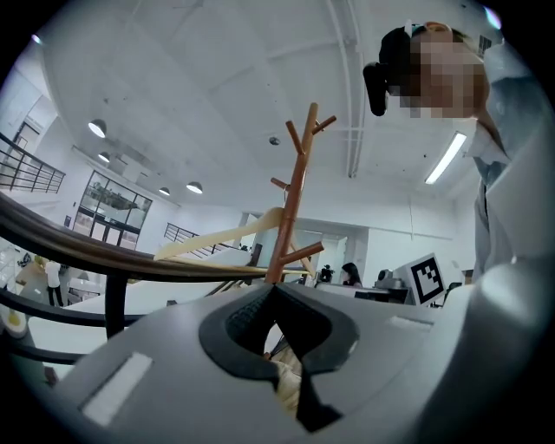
(1) Which has the lower depth value, the spot at (377, 271) or the coat rack seen at (290, 218)?
A. the spot at (377, 271)
B. the coat rack seen at (290, 218)
Solution: B
(2) Which has the lower depth value, the spot at (175, 279) or the spot at (372, 254)?
A. the spot at (175, 279)
B. the spot at (372, 254)
Solution: A
(3) Which has the lower depth value, the spot at (389, 287) or the spot at (199, 125)?
A. the spot at (389, 287)
B. the spot at (199, 125)
Solution: A
